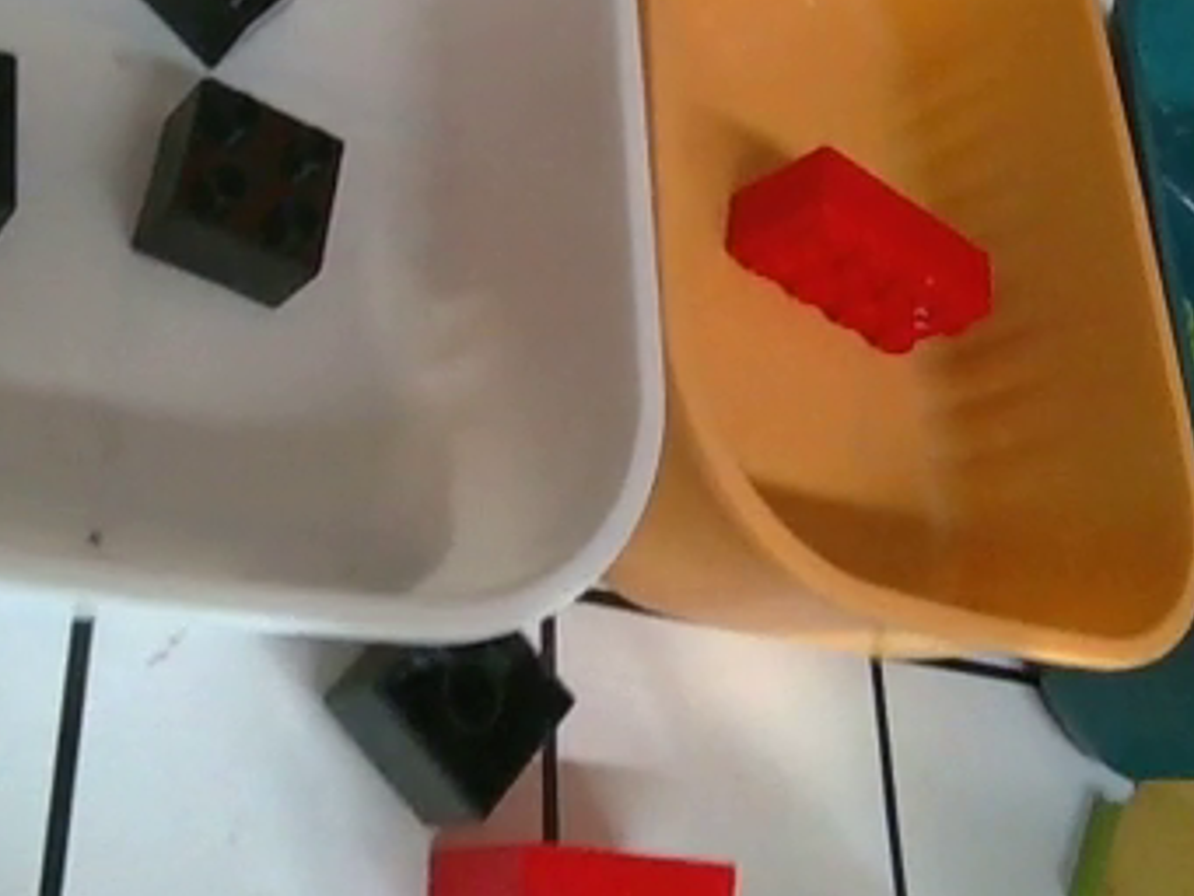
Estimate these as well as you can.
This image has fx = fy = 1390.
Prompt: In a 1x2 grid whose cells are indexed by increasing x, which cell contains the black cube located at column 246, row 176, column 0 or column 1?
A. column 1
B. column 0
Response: B. column 0

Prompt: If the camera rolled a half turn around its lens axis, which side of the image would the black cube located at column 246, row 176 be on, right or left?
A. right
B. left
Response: A. right

